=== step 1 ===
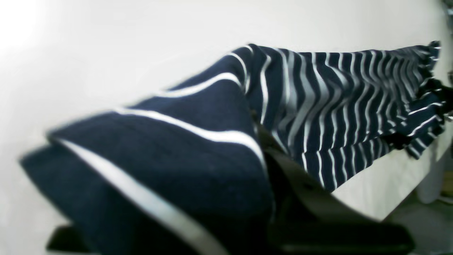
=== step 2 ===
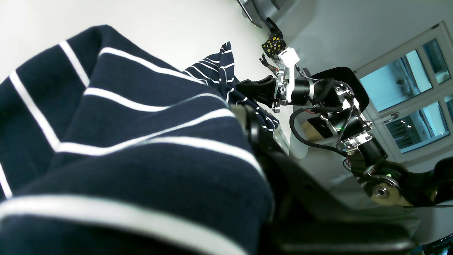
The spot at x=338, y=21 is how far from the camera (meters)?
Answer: Approximately 1.755 m.
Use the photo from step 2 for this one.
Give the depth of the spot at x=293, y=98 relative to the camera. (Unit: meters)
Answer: That's 0.412 m.
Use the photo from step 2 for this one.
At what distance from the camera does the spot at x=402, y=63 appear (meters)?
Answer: Around 1.770 m.
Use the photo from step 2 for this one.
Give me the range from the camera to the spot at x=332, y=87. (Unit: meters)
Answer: Estimated at 0.404 m.
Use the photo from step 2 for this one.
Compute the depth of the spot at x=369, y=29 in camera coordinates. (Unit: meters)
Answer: 1.705 m from the camera.
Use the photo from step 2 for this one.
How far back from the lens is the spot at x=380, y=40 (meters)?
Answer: I'd say 1.716 m.
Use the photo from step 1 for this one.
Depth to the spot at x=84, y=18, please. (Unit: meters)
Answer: Roughly 0.128 m from the viewpoint.
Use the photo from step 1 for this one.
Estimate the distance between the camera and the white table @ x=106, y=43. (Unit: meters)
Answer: 0.135 m or so.
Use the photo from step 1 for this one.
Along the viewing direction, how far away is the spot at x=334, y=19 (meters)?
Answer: About 0.278 m from the camera.
